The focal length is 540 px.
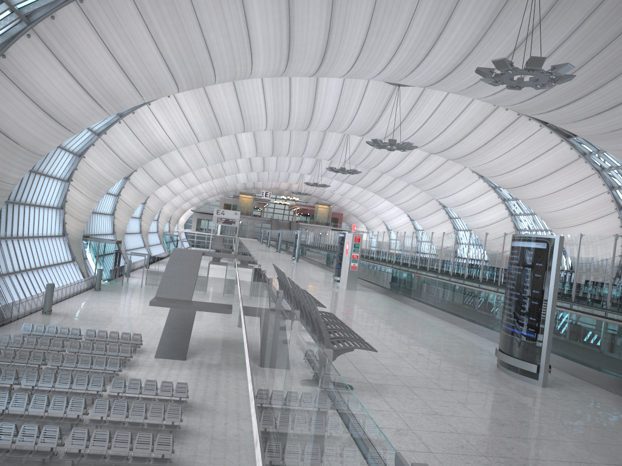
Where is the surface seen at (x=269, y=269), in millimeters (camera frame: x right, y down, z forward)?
(-1704, 1527, 22383)

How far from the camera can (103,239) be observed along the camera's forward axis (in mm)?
50565

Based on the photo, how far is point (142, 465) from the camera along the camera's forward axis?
14162 mm

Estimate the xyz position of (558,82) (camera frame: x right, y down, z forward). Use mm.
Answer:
(10327, -6272, 22474)

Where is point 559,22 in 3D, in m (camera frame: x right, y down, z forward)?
(12.03, -10.21, 26.05)

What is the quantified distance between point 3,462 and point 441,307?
11.5 metres

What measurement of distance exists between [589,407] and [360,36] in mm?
24650

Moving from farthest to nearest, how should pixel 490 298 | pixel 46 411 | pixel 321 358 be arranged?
pixel 46 411
pixel 490 298
pixel 321 358

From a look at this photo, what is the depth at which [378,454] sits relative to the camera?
1.19m

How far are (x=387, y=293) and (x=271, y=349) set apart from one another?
1319 centimetres

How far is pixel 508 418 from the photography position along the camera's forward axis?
16.7ft

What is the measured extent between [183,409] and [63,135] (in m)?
17.6

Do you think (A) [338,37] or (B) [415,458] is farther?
(A) [338,37]

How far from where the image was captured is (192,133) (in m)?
45.6

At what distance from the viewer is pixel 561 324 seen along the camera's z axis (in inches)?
322

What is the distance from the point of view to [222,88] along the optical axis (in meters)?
41.4

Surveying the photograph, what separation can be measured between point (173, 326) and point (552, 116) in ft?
87.9

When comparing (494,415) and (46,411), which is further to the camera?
(46,411)

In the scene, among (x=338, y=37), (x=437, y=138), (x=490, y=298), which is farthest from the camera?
(x=437, y=138)

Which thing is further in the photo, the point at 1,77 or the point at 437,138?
the point at 437,138

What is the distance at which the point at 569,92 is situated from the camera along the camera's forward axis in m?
30.7

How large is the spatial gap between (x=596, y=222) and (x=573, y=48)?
2709 cm

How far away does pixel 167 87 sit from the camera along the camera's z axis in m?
29.5
